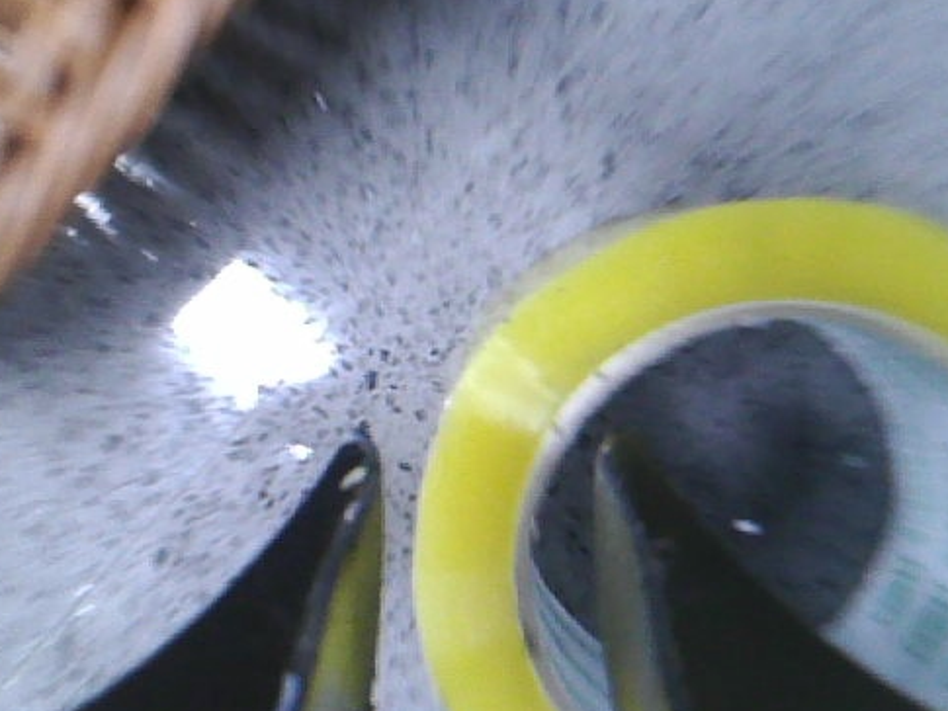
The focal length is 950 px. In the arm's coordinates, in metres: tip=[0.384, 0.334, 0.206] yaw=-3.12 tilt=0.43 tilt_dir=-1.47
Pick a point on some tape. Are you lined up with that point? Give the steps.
Tape: pixel (868, 258)
Going straight down, the gripper lands at: (487, 488)
Error right in the picture ≈ 0.054 m
Error up in the picture ≈ 0.030 m
Picture right, in the arm's axes = (cos(yaw), sin(yaw)) = (cos(-3.12), sin(-3.12)) = (-1.000, -0.022)
Picture up, in the arm's axes = (-sin(yaw), cos(yaw)) = (0.022, -1.000)
Move = error right * picture right + error up * picture up = 0.054 * (-1.000, -0.022) + 0.030 * (0.022, -1.000) = (-0.053, -0.031) m
Goal = tip + move = (0.384, 0.334) + (-0.053, -0.031) = (0.331, 0.303) m
Distance to move = sqrt((-0.053)^2 + (-0.031)^2) = 0.061 m
Lined up (within 0.02 m)? 0.061 >= 0.02, so no
